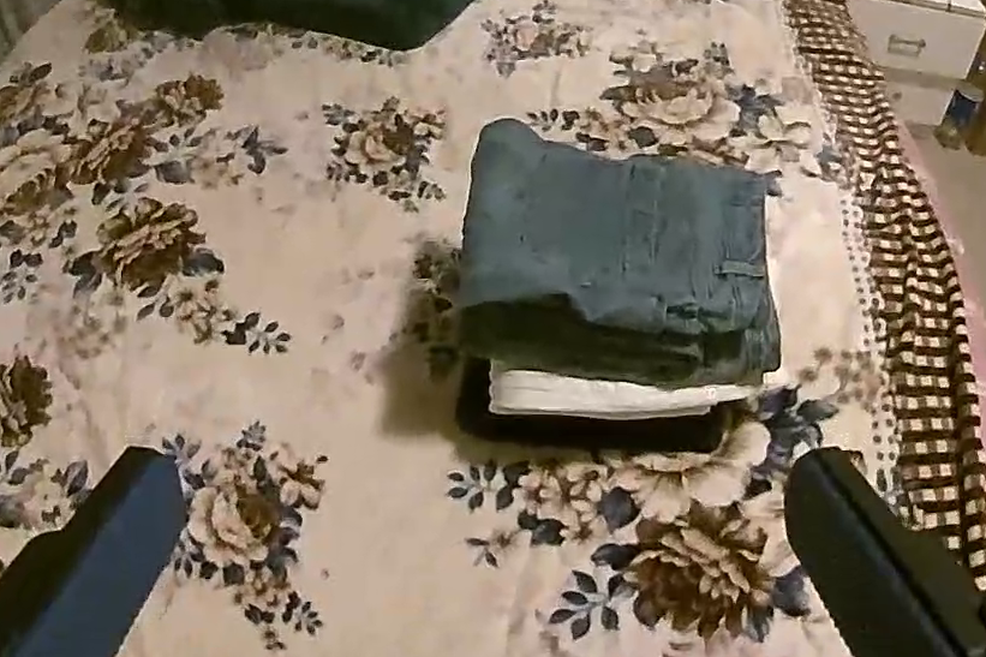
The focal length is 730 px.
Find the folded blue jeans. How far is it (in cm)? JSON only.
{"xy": [622, 242], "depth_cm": 66.6}
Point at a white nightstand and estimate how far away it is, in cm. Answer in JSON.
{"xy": [914, 21], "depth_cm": 149.6}
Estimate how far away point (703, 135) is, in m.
1.074
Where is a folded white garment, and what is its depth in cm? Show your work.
Position in the image: (596, 393)
Edge pixels: (489, 389), (712, 407)
Size in the image = sqrt((712 - 489)^2 + (407 - 389)^2) = 224 px
Physical size ≈ 21.3 cm
Distance = focal length * physical size / size in the image = 730 * 21.3 / 224 = 69.4 cm
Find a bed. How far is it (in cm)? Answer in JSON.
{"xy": [282, 625], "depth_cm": 61.0}
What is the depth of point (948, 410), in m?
0.698
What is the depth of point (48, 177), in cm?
102.7
